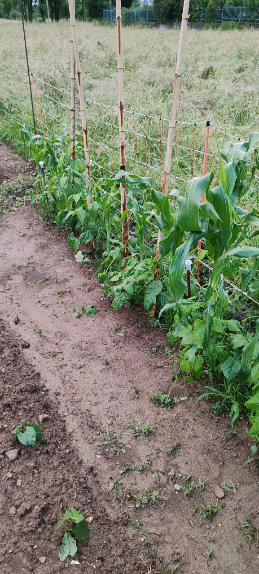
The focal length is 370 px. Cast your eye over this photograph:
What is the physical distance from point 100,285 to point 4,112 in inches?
207

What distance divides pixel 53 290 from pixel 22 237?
0.92 metres

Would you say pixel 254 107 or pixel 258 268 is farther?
pixel 254 107

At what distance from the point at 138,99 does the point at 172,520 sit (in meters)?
5.43

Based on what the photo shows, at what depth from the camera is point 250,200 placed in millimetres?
2387

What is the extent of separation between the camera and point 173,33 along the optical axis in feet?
44.2

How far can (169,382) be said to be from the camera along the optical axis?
6.64 feet

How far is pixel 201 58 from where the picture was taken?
321 inches

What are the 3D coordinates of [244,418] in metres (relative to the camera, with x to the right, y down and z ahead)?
(0.56, 0.64, 1.80)

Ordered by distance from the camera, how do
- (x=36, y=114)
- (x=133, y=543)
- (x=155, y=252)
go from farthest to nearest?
(x=36, y=114)
(x=155, y=252)
(x=133, y=543)

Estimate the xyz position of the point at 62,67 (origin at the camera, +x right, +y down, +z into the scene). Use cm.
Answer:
(-140, -456, 769)

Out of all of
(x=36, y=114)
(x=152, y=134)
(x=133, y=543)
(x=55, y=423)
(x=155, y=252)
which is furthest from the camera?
(x=36, y=114)

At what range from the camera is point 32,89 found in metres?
6.97

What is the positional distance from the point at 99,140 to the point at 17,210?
4.97ft

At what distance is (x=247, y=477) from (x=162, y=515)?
0.40 m

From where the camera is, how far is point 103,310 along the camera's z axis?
255cm

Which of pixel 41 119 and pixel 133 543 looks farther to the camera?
pixel 41 119

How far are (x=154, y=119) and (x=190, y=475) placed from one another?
164 inches

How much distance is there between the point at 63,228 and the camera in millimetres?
3504

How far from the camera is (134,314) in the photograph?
2459 millimetres

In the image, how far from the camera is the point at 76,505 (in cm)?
151

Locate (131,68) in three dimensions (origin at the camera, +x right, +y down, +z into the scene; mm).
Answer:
(48, -4659, 7914)

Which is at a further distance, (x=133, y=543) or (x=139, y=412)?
(x=139, y=412)
